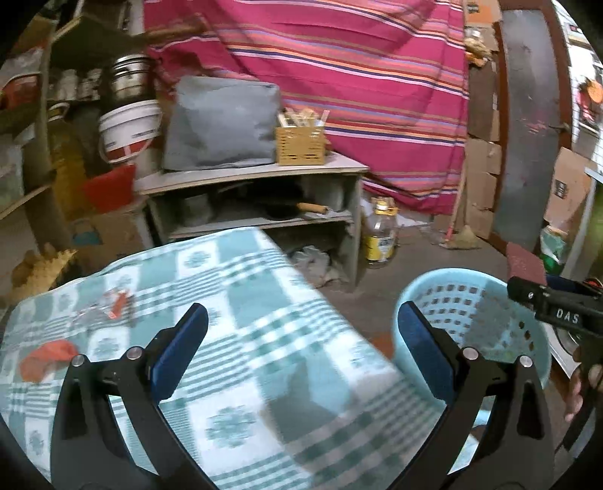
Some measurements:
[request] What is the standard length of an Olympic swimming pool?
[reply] The standard length of an Olympic swimming pool is 50 metres.
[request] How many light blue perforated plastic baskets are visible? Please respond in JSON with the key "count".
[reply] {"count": 1}
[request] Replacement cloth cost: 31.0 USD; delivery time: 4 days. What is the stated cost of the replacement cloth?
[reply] The stated cost of the replacement cloth is 31.0 USD.
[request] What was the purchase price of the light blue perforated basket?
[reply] The purchase price of the light blue basket cannot be determined from the photo.
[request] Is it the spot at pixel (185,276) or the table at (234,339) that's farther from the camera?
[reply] spot at pixel (185,276)
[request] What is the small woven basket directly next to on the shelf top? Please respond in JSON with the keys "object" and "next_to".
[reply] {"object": "small woven basket", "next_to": "grey fabric-like bag or cover"}
